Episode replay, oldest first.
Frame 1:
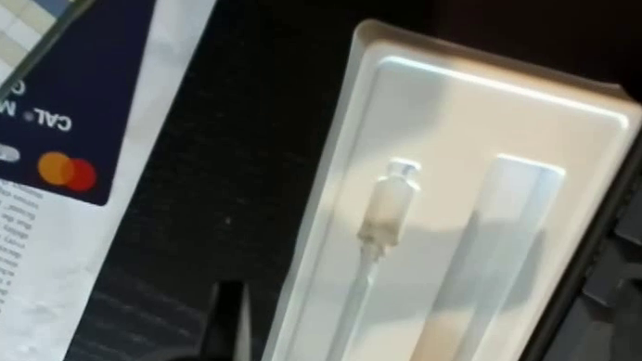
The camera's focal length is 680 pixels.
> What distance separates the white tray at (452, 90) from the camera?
Around 8.2 inches.
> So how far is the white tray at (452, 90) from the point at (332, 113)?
Around 1.5 inches.
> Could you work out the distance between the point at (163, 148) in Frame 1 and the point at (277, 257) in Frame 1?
Around 2.2 inches.
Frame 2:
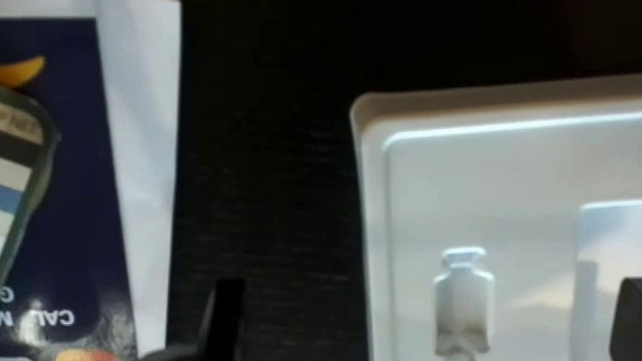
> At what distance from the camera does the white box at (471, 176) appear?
Around 6.3 inches.
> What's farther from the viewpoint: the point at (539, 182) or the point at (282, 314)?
The point at (282, 314).
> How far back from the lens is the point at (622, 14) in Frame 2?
Around 6.4 inches.
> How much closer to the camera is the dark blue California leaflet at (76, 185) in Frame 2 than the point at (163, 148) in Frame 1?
2.1 inches.
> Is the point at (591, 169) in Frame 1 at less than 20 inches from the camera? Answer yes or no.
Yes.
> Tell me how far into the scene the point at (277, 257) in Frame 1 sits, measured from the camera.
Around 9.6 inches.
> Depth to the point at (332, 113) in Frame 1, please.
Around 8.8 inches.
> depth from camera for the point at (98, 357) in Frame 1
Around 10.0 inches.
